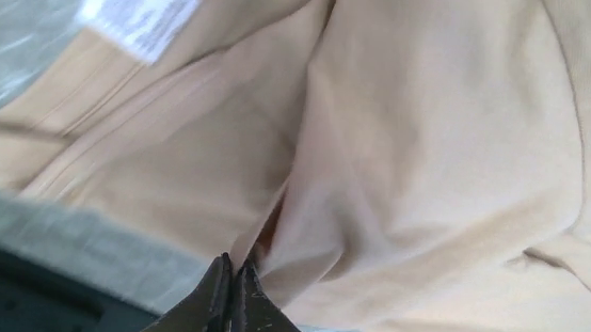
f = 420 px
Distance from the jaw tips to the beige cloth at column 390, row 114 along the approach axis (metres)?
0.063
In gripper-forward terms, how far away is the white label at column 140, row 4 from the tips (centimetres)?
6.6
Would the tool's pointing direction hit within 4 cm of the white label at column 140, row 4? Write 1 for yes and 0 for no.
0
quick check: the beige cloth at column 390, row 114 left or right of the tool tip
right
